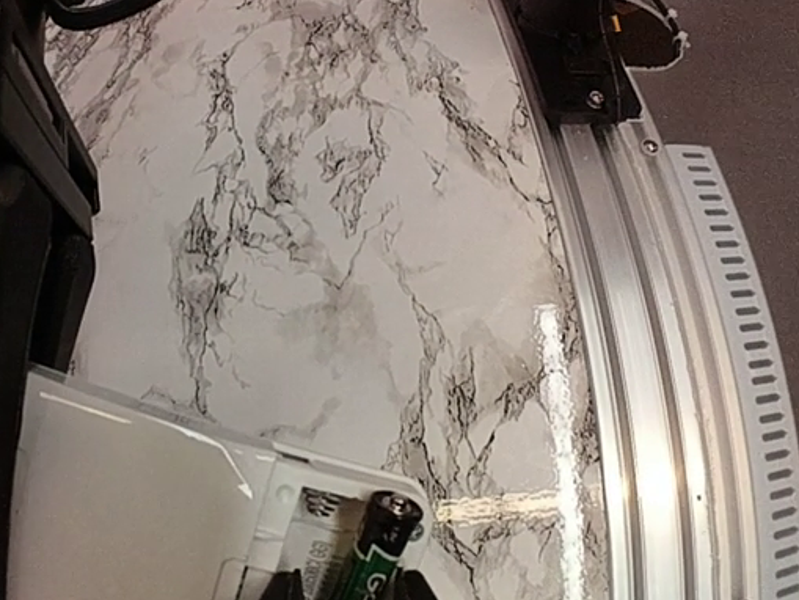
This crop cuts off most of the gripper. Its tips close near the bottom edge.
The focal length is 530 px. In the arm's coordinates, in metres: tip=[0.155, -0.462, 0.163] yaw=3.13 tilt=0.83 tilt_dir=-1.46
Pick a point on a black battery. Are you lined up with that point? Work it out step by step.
Black battery: pixel (364, 575)
Going straight down, the gripper lands at: (348, 594)
Offset right in the image ≈ 0.004 m
Offset up in the image ≈ 0.004 m
Image right, in the arm's axes = (cos(yaw), sin(yaw)) = (cos(3.13), sin(3.13)) = (-1.000, 0.012)
Image up, in the arm's axes = (-sin(yaw), cos(yaw)) = (-0.012, -1.000)
Move = offset right · image right + offset up · image up = 0.004 · (-1.000, 0.012) + 0.004 · (-0.012, -1.000) = (-0.004, -0.004) m
Target = tip + move = (0.155, -0.462) + (-0.004, -0.004) = (0.151, -0.466) m
Distance to move = √((-0.004)² + (-0.004)²) = 0.006 m
Lined up (within 0.02 m)? 0.006 < 0.02, so yes
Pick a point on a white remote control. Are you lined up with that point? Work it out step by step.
White remote control: pixel (129, 528)
Going straight down, the gripper lands at: (348, 594)
Offset right in the image ≈ -0.034 m
Offset up in the image ≈ 0.012 m
Image right, in the arm's axes = (cos(yaw), sin(yaw)) = (cos(3.13), sin(3.13)) = (-1.000, 0.012)
Image up, in the arm's axes = (-sin(yaw), cos(yaw)) = (-0.012, -1.000)
Move = offset right · image right + offset up · image up = -0.034 · (-1.000, 0.012) + 0.012 · (-0.012, -1.000) = (0.034, -0.012) m
Target = tip + move = (0.155, -0.462) + (0.034, -0.012) = (0.189, -0.474) m
Distance to move = √(0.034² + (-0.012)²) = 0.036 m
Lined up (within 0.02 m)? 0.036 ≥ 0.02, so no
